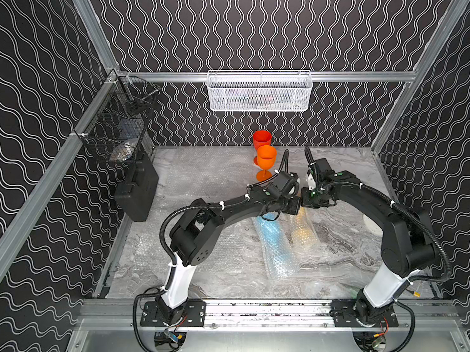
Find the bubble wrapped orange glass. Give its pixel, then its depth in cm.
(239, 257), 87.8 cm
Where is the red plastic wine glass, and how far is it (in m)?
(261, 137), 1.074 m
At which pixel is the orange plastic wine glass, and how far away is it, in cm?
(266, 154), 102.7 cm
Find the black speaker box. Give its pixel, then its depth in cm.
(135, 195), 83.0 cm
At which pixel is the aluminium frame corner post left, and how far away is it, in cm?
(101, 42), 83.0 cm
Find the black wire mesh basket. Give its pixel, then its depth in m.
(115, 131), 0.955 m
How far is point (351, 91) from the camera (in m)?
1.03
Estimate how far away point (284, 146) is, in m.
1.26
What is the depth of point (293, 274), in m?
0.84
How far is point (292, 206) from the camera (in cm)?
82.0
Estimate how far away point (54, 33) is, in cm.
65.6
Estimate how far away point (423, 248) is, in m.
0.49
